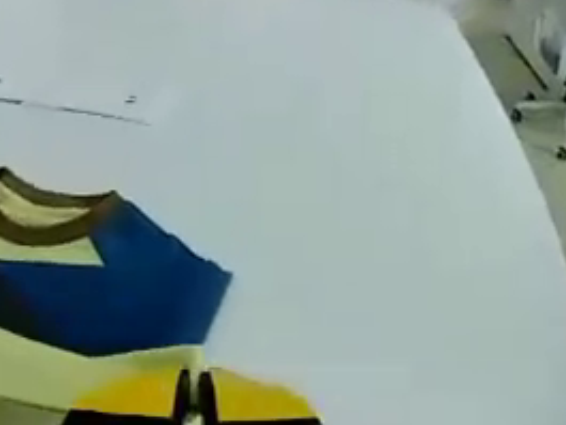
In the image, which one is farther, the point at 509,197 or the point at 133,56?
the point at 133,56

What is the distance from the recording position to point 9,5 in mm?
680

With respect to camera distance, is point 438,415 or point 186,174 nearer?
point 438,415

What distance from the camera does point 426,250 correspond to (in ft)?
1.241

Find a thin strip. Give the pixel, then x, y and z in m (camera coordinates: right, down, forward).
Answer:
[67,101], at (-0.247, -0.127, 0.465)

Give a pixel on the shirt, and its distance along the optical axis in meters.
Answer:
[50, 263], 0.306 meters

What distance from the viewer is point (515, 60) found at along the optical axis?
283.2 centimetres

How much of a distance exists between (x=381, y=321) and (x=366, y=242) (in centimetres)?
7.7

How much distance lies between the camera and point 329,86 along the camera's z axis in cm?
55.9

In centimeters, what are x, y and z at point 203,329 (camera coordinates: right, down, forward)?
(-5.1, 8.0, 29.3)

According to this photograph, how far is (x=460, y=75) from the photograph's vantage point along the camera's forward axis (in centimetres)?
64.4

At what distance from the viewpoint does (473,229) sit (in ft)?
1.329

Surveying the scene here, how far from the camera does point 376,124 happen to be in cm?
50.8

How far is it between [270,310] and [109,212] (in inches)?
6.05

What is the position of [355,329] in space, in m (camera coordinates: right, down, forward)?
(0.054, 0.084, 0.315)

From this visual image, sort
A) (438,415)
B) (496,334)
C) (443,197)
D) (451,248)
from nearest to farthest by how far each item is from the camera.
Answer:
(438,415) → (496,334) → (451,248) → (443,197)

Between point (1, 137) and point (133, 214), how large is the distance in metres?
0.199

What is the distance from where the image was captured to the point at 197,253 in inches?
13.57

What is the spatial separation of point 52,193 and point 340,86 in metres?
0.375
